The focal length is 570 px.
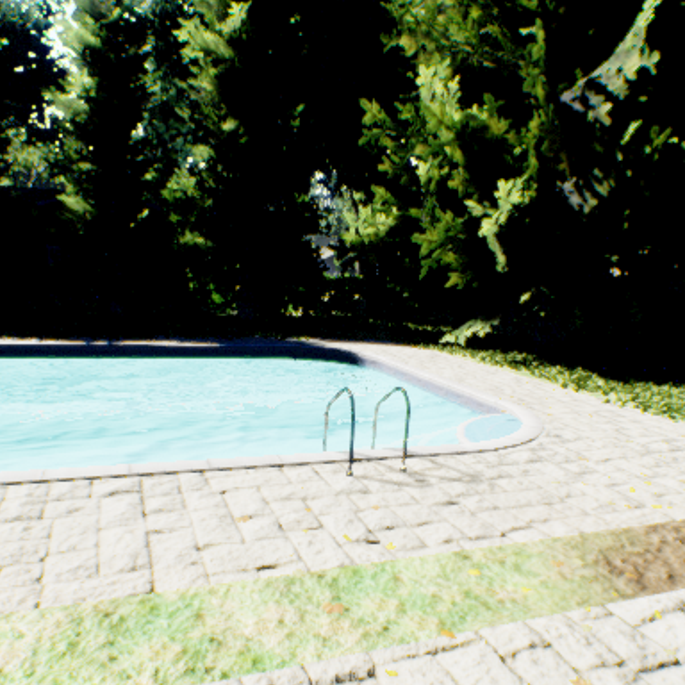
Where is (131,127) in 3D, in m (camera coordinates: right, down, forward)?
(-7.81, -7.69, 22.25)

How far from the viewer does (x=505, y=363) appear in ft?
52.2

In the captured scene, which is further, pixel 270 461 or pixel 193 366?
pixel 193 366

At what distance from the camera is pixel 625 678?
314cm

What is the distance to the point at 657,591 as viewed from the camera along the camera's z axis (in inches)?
164

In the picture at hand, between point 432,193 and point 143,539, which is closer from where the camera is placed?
point 143,539

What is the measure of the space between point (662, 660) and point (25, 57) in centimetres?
4973

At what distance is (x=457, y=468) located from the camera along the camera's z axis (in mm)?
6784

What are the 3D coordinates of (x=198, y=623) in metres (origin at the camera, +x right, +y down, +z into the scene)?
(-0.92, 1.81, 3.43)

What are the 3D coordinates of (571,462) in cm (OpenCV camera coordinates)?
(296, 160, 727)

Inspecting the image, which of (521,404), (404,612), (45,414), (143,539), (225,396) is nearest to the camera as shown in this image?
(404,612)

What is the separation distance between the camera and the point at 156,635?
3280 mm

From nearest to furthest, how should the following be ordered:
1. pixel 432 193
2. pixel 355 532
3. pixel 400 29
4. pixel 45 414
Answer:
pixel 355 532 < pixel 45 414 < pixel 432 193 < pixel 400 29

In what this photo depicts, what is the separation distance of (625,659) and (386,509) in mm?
2503

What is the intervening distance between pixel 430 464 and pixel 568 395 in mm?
6238

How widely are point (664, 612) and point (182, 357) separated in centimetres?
1375

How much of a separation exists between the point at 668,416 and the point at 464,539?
736cm

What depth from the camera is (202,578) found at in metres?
3.95

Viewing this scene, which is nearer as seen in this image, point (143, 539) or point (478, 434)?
point (143, 539)

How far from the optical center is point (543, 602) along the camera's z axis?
3.92 meters

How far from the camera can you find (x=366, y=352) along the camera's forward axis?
16694 mm

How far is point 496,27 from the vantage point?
1738 cm

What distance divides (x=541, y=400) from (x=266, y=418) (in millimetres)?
8240
